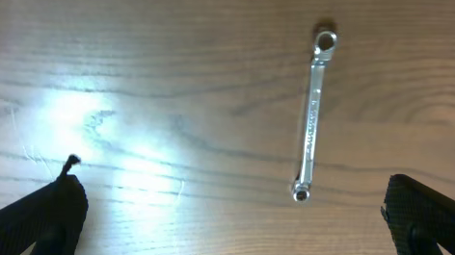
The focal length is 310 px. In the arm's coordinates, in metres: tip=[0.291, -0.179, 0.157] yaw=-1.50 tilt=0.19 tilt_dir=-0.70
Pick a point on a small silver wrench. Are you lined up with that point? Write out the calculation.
Small silver wrench: at (326, 42)
Going straight down, the gripper lands at: (206, 69)
Gap right in the image ≈ 0.096 m
Gap up in the image ≈ 0.021 m
Image right, in the arm's axes = (cos(yaw), sin(yaw)) = (cos(-1.50), sin(-1.50)) = (0.071, -0.997)
Image up, in the arm's axes = (-sin(yaw), cos(yaw)) = (0.997, 0.071)
Move = gap right · image right + gap up · image up = 0.096 · (0.071, -0.997) + 0.021 · (0.997, 0.071) = (0.028, -0.094) m
Goal = tip + move = (0.291, -0.179) + (0.028, -0.094) = (0.319, -0.273) m
Length of the move = √(0.028² + (-0.094)²) = 0.098 m
Lined up (within 0.02 m)? 0.098 ≥ 0.02, so no
